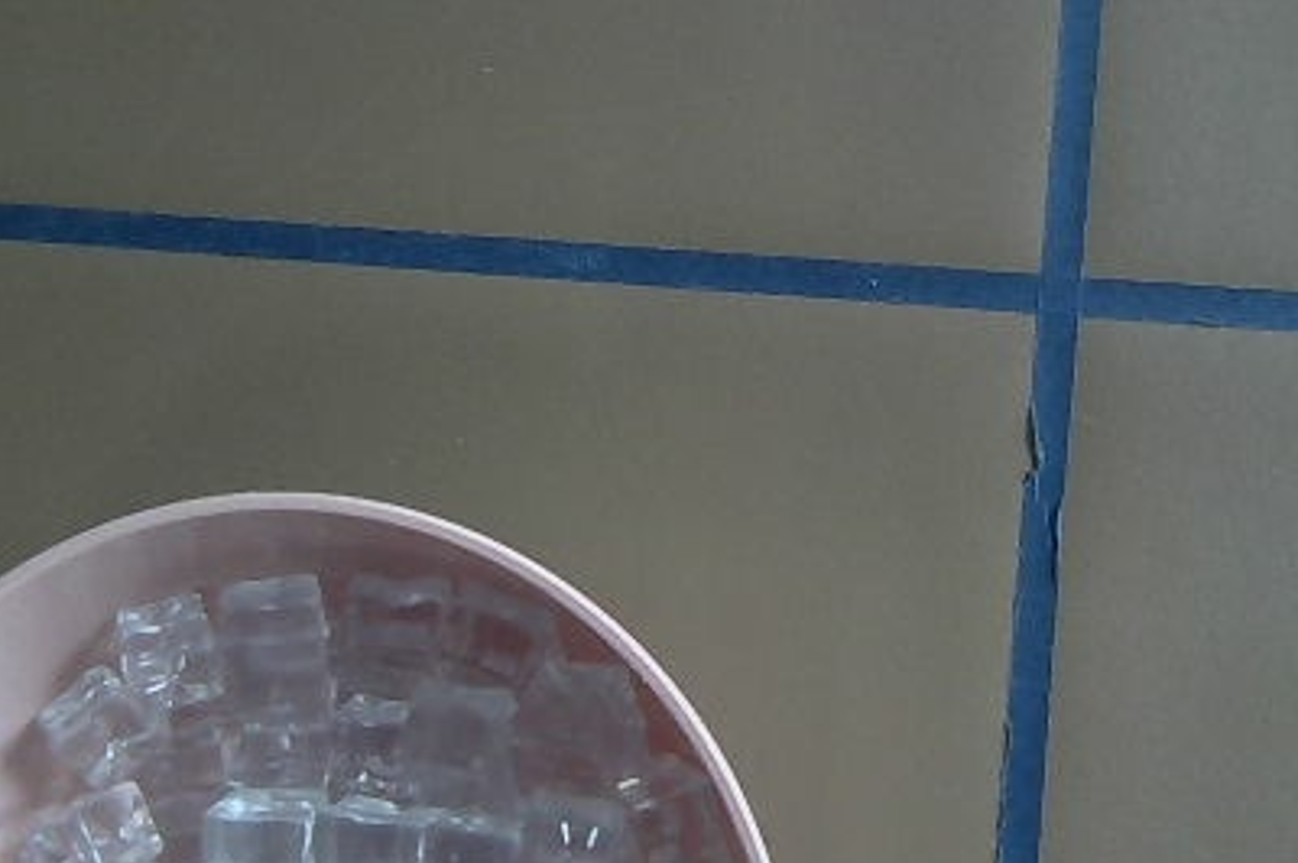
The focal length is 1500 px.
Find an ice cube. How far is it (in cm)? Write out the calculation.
Pixel: (98, 728)
Edge pixels: (66, 765), (128, 689)
Size in pixels = sqrt((128 - 66)^2 + (765 - 689)^2) = 98 px
Physical size ≈ 2.3 cm
Depth = focal length * physical size / size in pixels = 1500 * 2.3 / 98 = 35.2 cm
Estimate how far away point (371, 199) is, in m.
0.397
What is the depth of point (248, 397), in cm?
39.5
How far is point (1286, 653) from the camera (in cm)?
36.5
